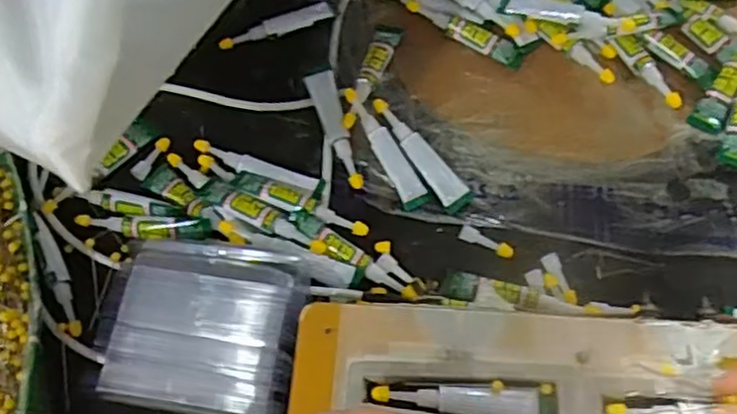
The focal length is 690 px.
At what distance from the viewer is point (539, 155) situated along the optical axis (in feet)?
1.400

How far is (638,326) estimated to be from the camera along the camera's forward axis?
33.9 cm

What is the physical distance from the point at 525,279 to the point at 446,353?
0.255ft

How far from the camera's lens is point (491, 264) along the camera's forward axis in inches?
15.52

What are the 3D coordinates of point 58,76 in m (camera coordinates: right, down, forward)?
(-0.106, -0.045, 0.236)

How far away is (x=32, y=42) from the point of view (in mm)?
242

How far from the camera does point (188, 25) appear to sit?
0.973 feet

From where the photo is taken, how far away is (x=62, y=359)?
1.233 ft

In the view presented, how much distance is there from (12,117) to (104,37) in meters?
0.045

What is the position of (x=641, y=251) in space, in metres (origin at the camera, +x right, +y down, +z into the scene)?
(0.158, 0.025, 0.398)

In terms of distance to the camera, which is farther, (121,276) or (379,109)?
(379,109)

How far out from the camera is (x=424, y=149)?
42.1cm

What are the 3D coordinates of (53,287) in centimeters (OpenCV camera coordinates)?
(-17.8, 4.6, 38.9)

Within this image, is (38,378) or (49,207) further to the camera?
(49,207)

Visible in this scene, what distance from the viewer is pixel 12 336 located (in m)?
0.368

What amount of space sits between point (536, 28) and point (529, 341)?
0.215 m

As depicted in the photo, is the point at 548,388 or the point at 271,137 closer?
the point at 548,388

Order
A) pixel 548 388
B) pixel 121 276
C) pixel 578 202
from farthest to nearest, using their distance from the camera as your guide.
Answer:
pixel 578 202
pixel 121 276
pixel 548 388

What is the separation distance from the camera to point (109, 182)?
1.401 feet

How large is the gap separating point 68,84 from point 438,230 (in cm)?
23.1

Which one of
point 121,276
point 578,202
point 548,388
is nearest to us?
point 548,388

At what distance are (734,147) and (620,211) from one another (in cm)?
8.0
